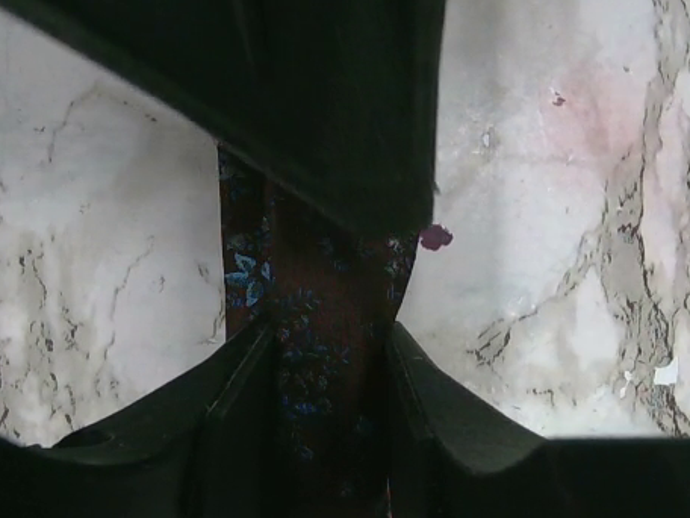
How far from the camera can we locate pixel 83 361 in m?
0.150

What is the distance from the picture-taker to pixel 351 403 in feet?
0.434

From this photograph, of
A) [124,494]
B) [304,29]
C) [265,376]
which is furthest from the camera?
[265,376]

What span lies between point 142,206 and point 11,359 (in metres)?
0.051

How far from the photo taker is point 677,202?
0.162m

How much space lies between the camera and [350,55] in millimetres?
77

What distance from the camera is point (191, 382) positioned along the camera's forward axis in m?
0.099

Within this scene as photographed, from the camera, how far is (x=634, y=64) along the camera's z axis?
16.0cm

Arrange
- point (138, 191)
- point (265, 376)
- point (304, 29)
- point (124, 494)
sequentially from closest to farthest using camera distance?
point (124, 494) → point (304, 29) → point (265, 376) → point (138, 191)

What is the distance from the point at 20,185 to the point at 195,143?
0.045 m

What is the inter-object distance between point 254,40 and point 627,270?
0.128 m

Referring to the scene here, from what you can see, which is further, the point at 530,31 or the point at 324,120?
the point at 530,31

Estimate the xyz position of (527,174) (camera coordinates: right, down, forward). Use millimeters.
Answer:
(49, -23, 158)

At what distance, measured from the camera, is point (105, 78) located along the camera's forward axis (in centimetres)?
15.0

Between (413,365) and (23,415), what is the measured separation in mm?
105

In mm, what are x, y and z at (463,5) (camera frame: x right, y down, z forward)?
(31, -67, 156)

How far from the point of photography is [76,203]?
0.490ft

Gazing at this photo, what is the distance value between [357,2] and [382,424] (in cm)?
9.3

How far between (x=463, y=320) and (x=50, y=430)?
110 mm

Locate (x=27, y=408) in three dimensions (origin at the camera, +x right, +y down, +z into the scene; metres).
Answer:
(-0.080, 0.038, 0.150)

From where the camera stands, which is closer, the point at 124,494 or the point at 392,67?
the point at 124,494

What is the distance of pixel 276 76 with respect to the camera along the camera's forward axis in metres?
0.078
